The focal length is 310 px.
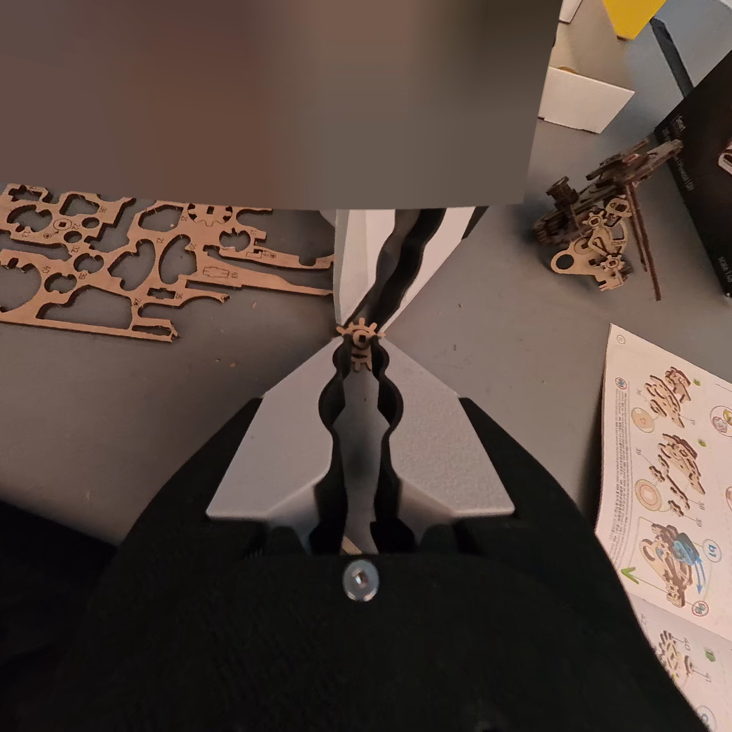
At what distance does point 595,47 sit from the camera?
0.30 metres

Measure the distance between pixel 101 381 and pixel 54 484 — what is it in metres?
0.04

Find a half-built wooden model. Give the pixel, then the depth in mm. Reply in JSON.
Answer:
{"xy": [594, 241], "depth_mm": 193}

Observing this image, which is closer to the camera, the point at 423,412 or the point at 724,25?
the point at 423,412

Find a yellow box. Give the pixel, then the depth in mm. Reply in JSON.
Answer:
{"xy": [630, 16], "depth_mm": 336}

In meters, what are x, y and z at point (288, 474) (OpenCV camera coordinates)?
(-0.018, 0.025, 0.072)

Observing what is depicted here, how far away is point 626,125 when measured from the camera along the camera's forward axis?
0.30 meters

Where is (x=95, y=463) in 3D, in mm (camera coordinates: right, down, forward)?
(-112, 41, 128)

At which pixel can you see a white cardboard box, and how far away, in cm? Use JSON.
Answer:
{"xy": [586, 99], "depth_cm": 25.6}

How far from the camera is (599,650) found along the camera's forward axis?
0.140ft

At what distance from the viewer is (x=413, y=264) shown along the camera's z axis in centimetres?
15.3

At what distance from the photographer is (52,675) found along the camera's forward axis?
9.1 cm

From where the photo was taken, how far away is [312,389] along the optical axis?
9.9 cm

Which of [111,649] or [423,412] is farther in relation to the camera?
[423,412]

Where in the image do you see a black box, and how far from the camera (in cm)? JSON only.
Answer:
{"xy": [697, 158], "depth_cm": 26.3}

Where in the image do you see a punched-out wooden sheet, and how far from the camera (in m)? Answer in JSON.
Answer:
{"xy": [119, 269], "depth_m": 0.158}

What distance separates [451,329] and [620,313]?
129 millimetres

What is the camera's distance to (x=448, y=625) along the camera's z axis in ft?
0.15

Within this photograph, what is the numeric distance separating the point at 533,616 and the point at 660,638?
17.0cm

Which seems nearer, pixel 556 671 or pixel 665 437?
pixel 556 671

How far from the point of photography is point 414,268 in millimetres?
152

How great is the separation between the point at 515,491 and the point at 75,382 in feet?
0.58

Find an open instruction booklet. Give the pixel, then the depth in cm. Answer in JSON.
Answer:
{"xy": [665, 475], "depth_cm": 16.8}
